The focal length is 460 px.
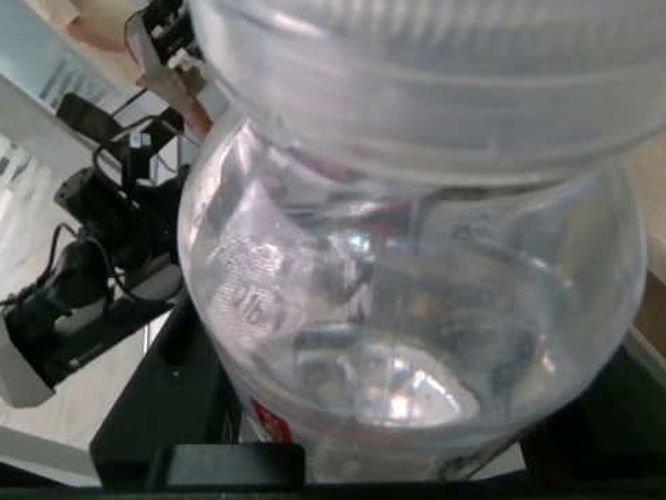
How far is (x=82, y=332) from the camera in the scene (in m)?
0.458

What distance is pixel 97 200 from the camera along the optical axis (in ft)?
1.328

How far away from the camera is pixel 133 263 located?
0.447m

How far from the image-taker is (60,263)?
1.451ft
